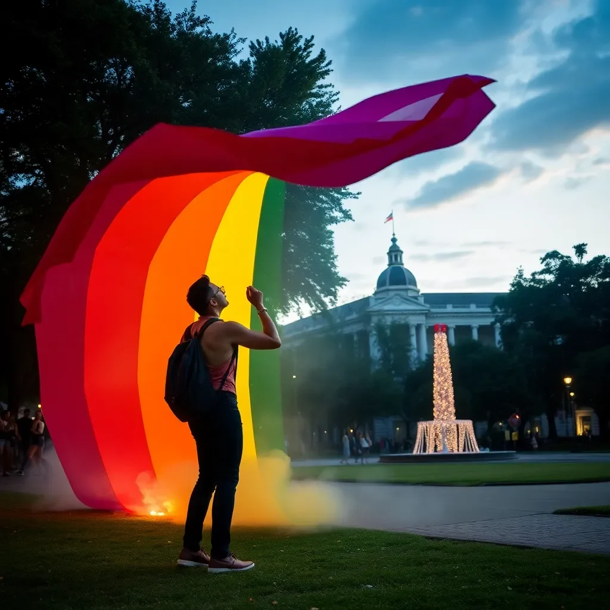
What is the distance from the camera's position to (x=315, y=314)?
24.1 metres

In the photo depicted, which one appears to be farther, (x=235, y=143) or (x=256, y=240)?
(x=256, y=240)

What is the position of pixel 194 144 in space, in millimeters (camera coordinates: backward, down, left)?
(-6484, -1331, 916)

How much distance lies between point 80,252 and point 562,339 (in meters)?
55.6

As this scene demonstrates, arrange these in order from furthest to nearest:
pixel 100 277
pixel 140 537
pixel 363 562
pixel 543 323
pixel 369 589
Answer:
pixel 543 323 > pixel 100 277 > pixel 140 537 > pixel 363 562 > pixel 369 589

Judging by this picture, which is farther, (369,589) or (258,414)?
(258,414)

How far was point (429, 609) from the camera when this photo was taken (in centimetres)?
436

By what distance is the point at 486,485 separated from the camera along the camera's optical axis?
53.8 feet

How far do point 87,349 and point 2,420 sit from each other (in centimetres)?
1192

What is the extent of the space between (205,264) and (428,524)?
13.5ft

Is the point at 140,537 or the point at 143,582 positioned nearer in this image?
the point at 143,582

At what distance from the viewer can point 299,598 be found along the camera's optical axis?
4.70 m

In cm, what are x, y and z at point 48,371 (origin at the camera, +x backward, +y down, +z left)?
(-953, 81, 312)

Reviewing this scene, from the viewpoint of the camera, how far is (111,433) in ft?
31.0

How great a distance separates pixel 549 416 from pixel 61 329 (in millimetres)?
59604

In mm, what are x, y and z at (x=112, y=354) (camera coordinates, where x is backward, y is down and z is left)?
(-9383, 597, 2304)

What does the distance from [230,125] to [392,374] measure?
56.2 metres

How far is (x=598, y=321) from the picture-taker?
191 feet

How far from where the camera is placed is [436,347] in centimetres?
3816

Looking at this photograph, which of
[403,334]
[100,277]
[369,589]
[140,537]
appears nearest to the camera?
[369,589]

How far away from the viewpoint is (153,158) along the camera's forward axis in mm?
6680

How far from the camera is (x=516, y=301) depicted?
62.8 metres

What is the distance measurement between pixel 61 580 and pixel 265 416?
4161 millimetres
